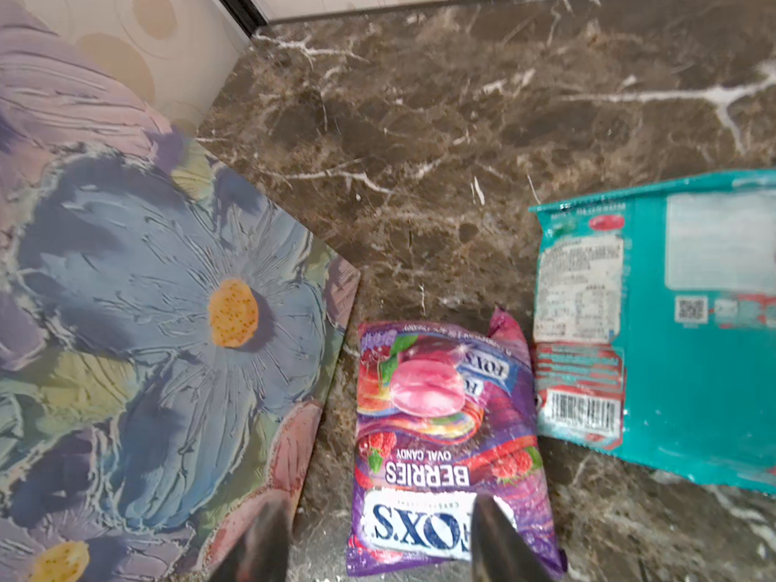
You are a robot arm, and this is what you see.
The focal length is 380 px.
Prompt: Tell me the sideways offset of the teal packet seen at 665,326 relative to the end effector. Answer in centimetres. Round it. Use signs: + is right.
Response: 14

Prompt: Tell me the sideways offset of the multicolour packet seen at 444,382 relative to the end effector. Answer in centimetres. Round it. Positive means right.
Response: 4

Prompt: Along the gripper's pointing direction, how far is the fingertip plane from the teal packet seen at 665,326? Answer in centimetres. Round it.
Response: 10

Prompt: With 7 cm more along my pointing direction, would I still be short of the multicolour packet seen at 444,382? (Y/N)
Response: Y

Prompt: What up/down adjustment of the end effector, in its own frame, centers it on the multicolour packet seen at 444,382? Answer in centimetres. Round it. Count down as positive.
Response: 5

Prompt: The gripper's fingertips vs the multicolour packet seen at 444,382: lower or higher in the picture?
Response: lower

